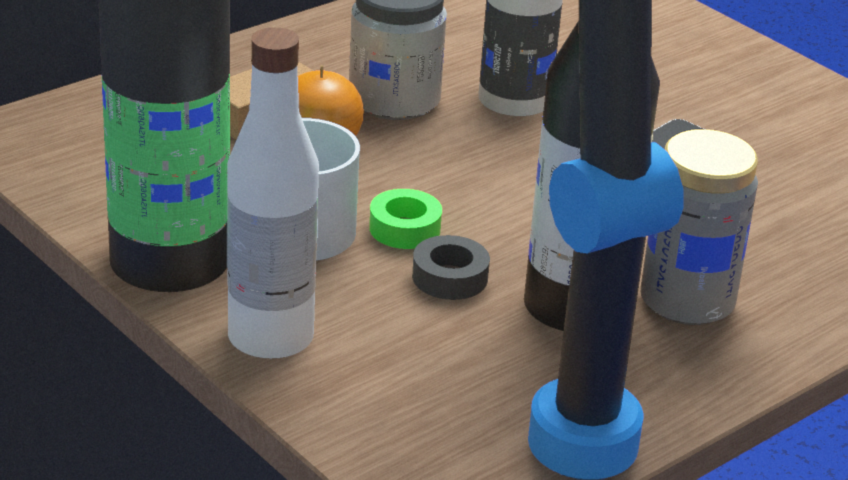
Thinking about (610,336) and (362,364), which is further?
(362,364)

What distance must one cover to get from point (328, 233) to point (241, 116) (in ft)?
0.59

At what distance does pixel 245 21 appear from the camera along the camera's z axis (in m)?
1.96

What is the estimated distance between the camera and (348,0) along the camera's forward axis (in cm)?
176.3

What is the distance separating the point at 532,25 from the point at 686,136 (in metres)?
0.26

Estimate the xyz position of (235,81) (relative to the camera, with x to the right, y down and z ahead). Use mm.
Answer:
(-155, -130, 1557)

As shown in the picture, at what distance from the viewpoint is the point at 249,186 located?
1.23 metres

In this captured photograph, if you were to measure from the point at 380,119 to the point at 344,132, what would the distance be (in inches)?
6.68

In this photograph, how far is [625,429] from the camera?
3.950 ft

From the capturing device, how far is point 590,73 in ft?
3.57

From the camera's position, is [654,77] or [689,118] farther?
[689,118]

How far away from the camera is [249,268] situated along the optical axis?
1.26 m

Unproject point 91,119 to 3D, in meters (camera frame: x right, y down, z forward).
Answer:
(-0.273, -0.099, 1.556)

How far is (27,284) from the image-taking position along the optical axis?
1927 millimetres

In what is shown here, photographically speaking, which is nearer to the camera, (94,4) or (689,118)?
(689,118)

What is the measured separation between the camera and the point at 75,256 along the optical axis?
1.39 metres

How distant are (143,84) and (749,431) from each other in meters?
0.47

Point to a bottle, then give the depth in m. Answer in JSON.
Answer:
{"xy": [272, 209], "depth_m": 1.235}
